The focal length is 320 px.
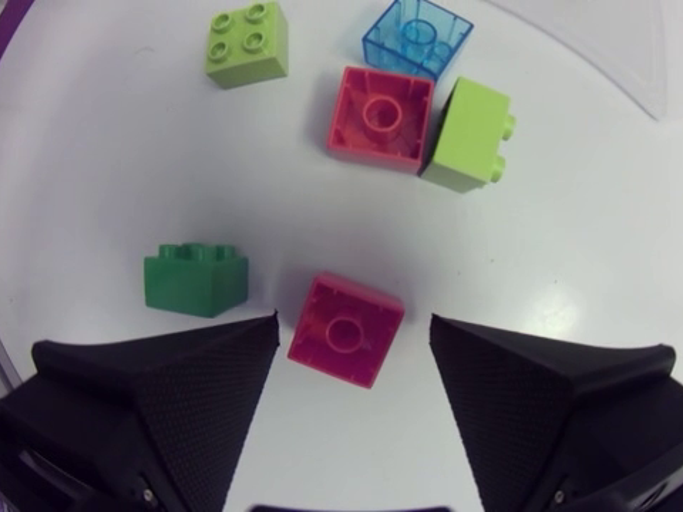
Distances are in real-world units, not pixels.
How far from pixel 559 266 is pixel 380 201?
0.273 ft

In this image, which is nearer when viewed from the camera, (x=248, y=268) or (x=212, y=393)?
(x=212, y=393)

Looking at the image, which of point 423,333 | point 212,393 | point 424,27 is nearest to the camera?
point 212,393

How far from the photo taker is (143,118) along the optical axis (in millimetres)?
135

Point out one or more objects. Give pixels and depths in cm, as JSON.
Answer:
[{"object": "pink brick", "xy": [346, 330], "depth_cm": 11.2}, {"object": "dark green brick", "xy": [197, 278], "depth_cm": 10.3}]

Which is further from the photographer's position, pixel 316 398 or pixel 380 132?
pixel 316 398

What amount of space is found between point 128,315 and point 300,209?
0.111 metres

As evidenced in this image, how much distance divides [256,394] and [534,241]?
0.398ft

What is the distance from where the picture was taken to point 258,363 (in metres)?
0.100

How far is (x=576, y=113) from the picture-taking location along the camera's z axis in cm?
10.9

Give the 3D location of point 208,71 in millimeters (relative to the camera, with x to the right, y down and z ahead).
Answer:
(-56, -75, 110)

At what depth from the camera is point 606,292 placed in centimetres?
11.4

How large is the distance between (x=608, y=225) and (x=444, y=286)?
3.39 inches

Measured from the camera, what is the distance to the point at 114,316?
0.477ft

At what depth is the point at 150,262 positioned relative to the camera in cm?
10.5

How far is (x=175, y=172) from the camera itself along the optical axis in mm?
134

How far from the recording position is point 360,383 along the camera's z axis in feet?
0.351

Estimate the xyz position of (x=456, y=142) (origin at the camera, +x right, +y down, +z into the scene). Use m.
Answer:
(0.034, -0.034, 0.089)
